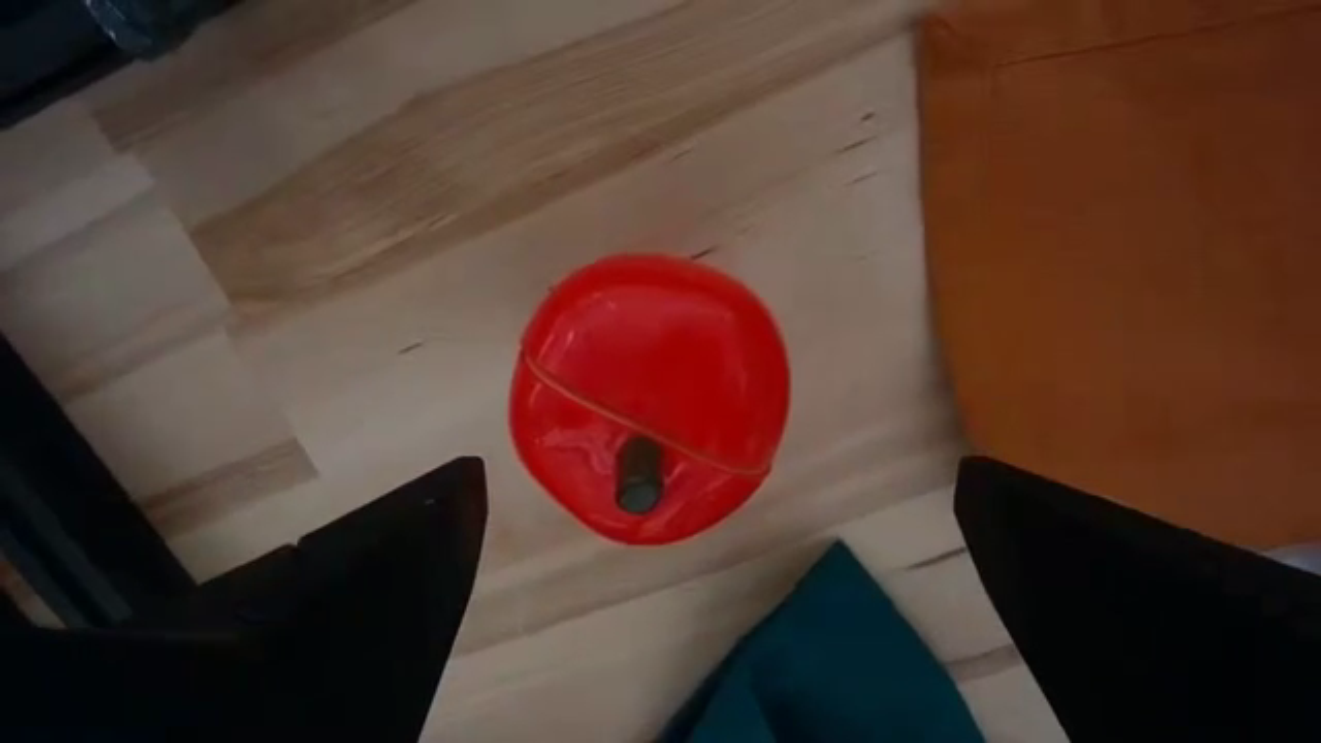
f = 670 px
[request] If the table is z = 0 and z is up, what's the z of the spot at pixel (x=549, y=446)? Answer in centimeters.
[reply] Around 5.0 cm
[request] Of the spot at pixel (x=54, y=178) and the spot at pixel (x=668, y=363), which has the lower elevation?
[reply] The spot at pixel (x=54, y=178)
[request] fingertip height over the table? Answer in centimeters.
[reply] Around 6.7 cm
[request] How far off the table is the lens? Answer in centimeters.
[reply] Around 16.5 cm
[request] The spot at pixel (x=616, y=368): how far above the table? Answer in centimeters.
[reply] Around 5.2 cm
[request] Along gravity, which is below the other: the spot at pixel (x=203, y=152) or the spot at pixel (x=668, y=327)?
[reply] The spot at pixel (x=203, y=152)
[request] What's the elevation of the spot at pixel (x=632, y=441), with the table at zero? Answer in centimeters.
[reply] Around 5.6 cm
